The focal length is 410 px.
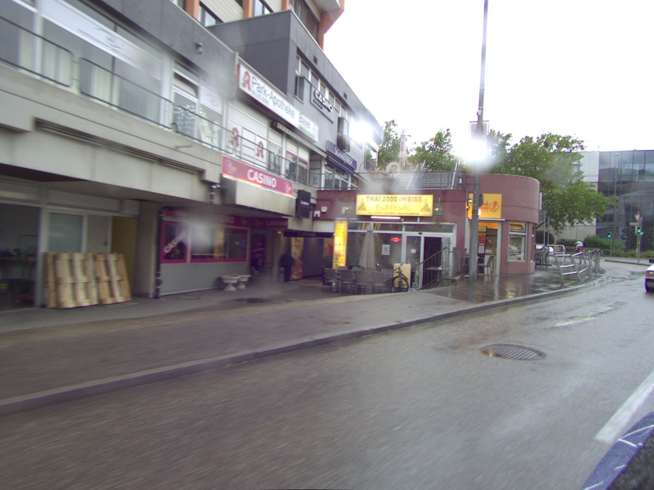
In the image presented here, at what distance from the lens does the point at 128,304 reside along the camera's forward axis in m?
9.87

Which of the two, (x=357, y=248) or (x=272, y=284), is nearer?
(x=272, y=284)

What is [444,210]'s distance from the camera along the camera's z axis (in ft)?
50.6

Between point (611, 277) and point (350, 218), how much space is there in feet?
34.7

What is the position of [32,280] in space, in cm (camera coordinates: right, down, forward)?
(-665, 77, 883)

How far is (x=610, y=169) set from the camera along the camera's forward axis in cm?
6542

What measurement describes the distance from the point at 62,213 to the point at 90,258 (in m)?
1.17

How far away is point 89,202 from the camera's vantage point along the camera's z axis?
9.62 metres

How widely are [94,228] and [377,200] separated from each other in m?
10.2

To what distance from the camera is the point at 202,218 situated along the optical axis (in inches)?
513

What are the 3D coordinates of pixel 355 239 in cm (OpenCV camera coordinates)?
(128, -24, 1879)

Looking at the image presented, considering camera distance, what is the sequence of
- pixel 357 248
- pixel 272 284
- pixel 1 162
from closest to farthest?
pixel 1 162, pixel 272 284, pixel 357 248

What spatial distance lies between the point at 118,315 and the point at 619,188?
59.8m

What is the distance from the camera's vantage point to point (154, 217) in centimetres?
1095

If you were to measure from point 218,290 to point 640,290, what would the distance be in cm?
1328

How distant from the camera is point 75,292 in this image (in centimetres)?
898

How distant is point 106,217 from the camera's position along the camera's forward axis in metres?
10.1

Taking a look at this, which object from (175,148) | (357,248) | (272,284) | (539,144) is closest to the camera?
(175,148)

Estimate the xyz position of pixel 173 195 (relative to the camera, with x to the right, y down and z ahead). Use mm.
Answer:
(-3663, -1123, 9445)

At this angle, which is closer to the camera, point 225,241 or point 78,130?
point 78,130

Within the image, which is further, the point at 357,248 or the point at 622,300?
the point at 357,248

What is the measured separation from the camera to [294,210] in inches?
571

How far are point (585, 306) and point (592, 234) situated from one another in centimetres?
6196
